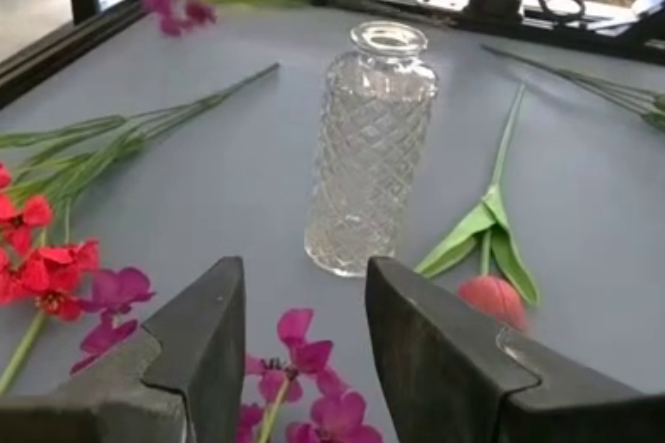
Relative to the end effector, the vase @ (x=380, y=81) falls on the right.
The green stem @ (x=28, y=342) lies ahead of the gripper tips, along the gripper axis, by 126 mm.
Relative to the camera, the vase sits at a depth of 252 mm.
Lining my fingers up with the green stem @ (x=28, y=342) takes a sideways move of 120 mm left.
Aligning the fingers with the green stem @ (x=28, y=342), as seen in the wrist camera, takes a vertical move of 105 mm down.
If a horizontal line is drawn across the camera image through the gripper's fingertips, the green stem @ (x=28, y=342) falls below it.
